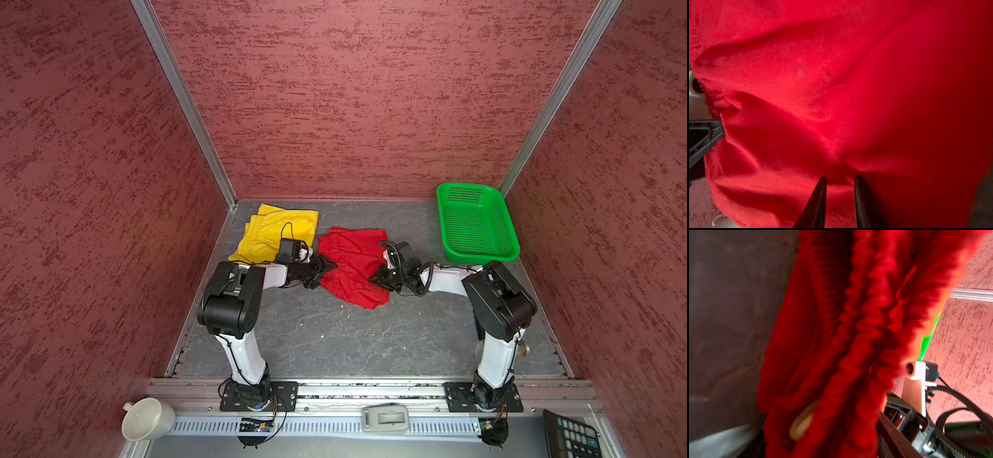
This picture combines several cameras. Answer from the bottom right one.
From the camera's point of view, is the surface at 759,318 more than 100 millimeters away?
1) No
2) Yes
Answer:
1
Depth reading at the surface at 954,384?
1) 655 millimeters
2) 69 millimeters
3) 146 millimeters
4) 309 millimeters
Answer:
1
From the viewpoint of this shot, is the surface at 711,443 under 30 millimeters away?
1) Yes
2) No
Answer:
2
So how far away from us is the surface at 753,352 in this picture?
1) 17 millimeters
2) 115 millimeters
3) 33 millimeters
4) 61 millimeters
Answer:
4
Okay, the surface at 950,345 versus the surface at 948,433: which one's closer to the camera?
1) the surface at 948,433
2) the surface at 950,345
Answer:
1
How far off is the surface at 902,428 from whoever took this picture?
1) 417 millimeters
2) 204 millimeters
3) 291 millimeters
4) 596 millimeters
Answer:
2
